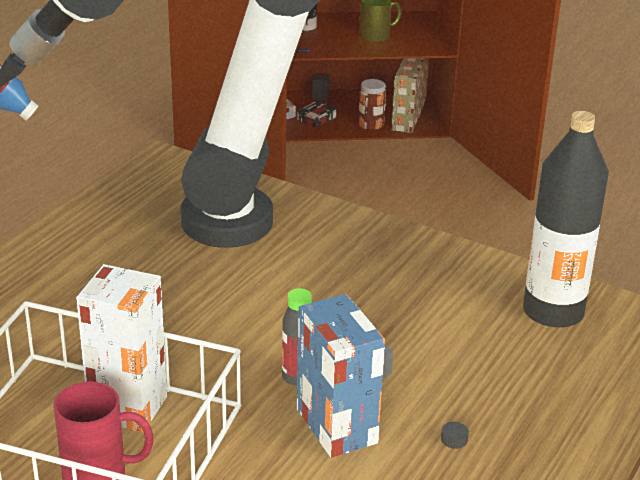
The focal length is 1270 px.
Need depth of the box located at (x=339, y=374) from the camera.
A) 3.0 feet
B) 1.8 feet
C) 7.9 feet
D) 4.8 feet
D) 4.8 feet
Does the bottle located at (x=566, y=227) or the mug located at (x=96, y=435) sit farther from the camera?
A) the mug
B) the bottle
B) the bottle
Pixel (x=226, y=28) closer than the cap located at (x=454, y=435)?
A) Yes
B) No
B) No
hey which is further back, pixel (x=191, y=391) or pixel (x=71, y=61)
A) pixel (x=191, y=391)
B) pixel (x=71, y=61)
B) pixel (x=71, y=61)
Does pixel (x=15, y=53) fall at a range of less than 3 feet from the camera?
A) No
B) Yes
A) No
